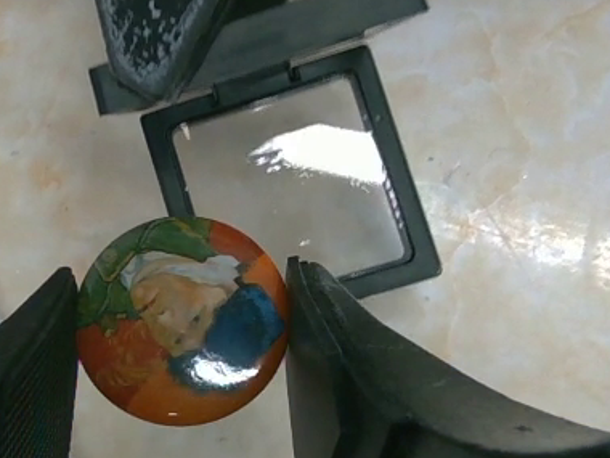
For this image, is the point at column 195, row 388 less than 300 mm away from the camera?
Yep

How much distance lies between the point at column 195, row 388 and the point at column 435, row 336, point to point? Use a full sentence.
A string stretched from the point at column 195, row 388 to the point at column 435, row 336 would measure 109 mm.

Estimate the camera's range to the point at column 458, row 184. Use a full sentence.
In camera coordinates, the point at column 458, row 184 has a depth of 234 mm.

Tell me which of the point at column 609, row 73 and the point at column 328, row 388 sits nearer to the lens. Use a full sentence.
In the comparison between the point at column 609, row 73 and the point at column 328, row 388, the closer to the camera is the point at column 328, row 388.

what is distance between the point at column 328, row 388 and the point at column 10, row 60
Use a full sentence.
From the point at column 328, row 388 to the point at column 10, row 60 it is 209 mm.

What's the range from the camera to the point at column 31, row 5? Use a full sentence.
The point at column 31, row 5 appears at a camera distance of 261 mm.

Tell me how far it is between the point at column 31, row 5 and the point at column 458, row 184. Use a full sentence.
The point at column 458, row 184 lies at a distance from the point at column 31, row 5 of about 177 mm.

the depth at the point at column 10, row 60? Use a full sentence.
Relative to the camera, the point at column 10, row 60 sits at a depth of 255 mm.

